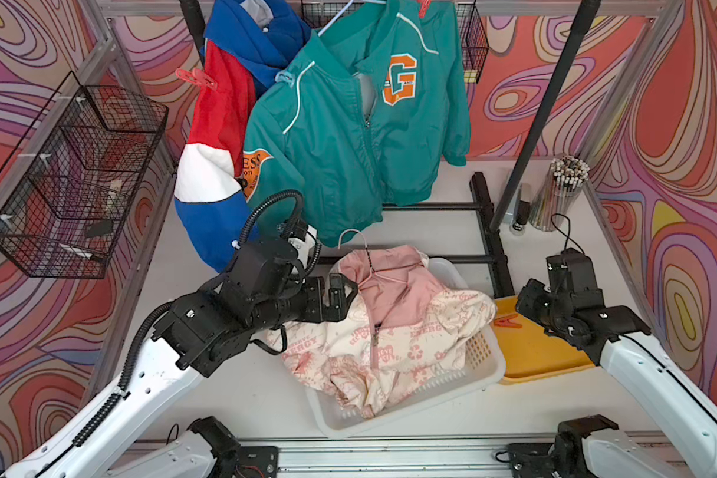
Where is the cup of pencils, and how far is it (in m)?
(566, 175), 0.946 m
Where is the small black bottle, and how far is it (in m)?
(523, 213), 1.051 m
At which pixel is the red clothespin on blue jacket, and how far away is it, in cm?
(204, 79), 54.6 cm
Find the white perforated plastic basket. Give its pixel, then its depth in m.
(480, 365), 0.827 m
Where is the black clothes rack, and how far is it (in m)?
(496, 218), 0.999 m
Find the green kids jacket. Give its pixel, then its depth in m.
(367, 116), 0.736 m
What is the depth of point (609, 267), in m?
1.024
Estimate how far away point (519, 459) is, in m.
0.755
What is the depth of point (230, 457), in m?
0.655
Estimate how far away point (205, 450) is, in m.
0.629
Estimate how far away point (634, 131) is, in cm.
104.2
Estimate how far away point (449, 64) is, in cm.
75.7
